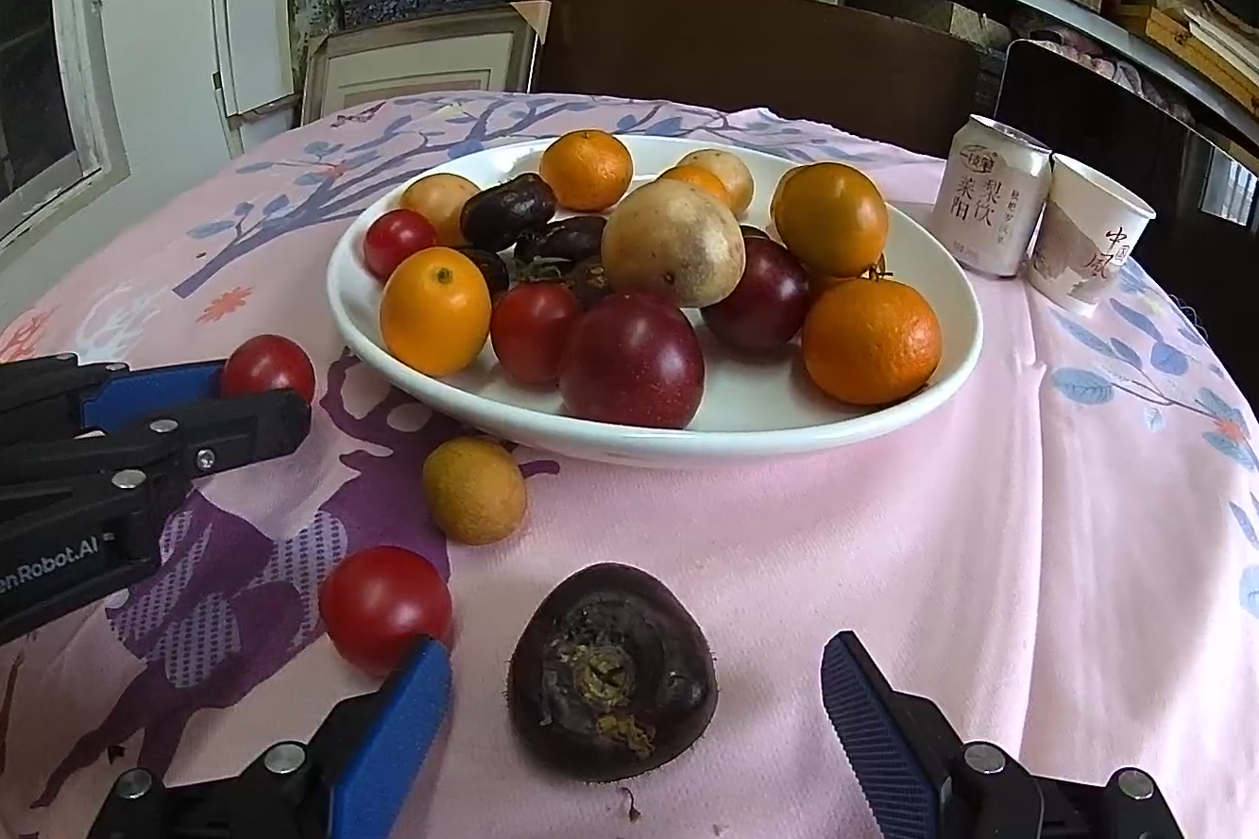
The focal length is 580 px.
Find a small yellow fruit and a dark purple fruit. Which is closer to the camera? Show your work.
Small yellow fruit: at (474, 486), depth ~ 13.6 cm
Dark purple fruit: at (611, 673), depth ~ 10.7 cm
Depths: 10.7 < 13.6
Closer: dark purple fruit
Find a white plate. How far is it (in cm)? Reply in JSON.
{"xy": [763, 410], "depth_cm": 18.2}
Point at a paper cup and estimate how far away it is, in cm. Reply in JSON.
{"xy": [1094, 222], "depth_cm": 22.5}
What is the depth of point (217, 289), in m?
0.240
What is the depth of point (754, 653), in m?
0.134
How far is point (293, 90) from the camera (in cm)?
103.2
